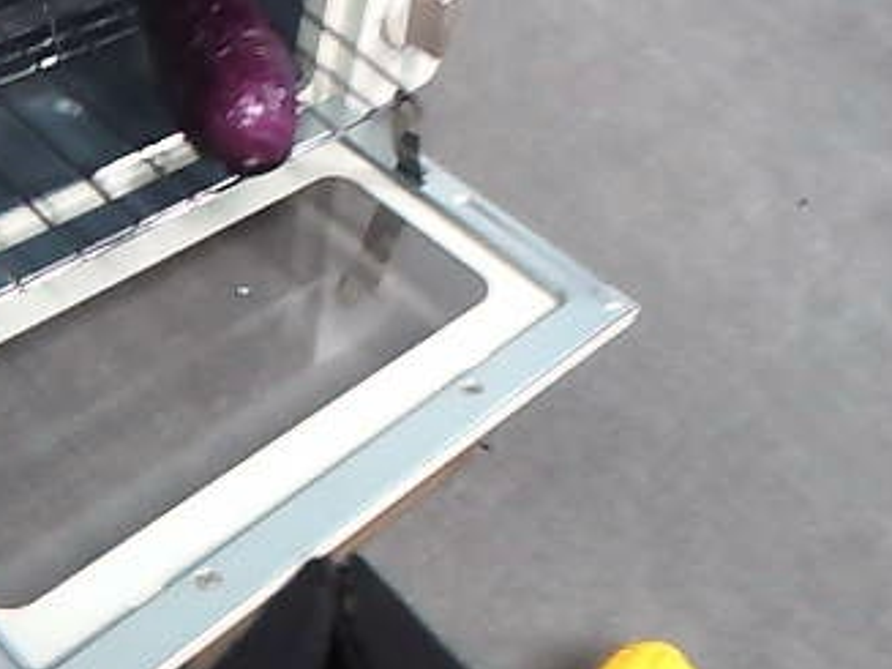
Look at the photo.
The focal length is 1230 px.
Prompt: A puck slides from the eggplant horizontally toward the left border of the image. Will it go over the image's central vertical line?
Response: no

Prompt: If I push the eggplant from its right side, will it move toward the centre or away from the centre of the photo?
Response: away from the centre

